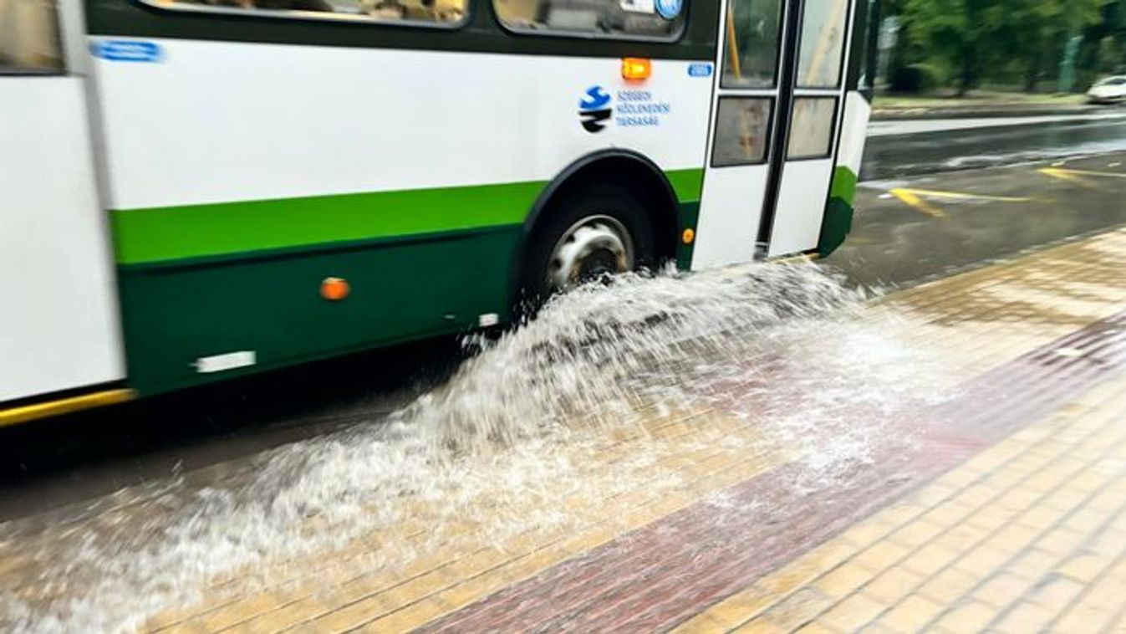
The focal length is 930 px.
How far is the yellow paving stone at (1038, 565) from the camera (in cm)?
335.4
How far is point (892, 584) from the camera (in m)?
3.22
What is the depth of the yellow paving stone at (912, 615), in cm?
305.9
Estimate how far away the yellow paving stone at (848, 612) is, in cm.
306.4
